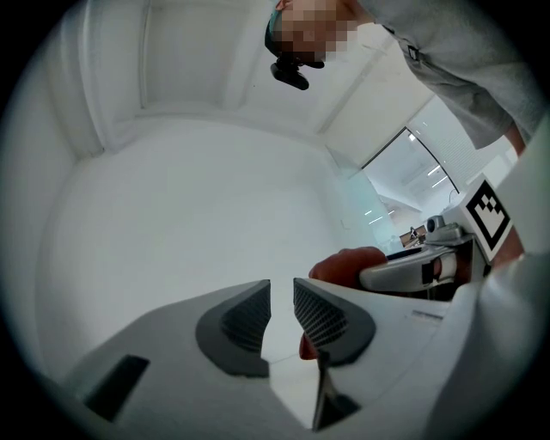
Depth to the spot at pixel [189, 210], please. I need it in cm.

59.6cm, roughly.

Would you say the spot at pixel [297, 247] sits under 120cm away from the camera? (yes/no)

Yes.

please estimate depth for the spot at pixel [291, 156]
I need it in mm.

About 1095mm.

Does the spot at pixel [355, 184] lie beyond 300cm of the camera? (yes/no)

No.

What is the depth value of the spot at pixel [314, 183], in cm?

The spot at pixel [314, 183] sits about 103.4cm away.

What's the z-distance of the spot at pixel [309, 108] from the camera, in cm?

I'd say 152.2cm.

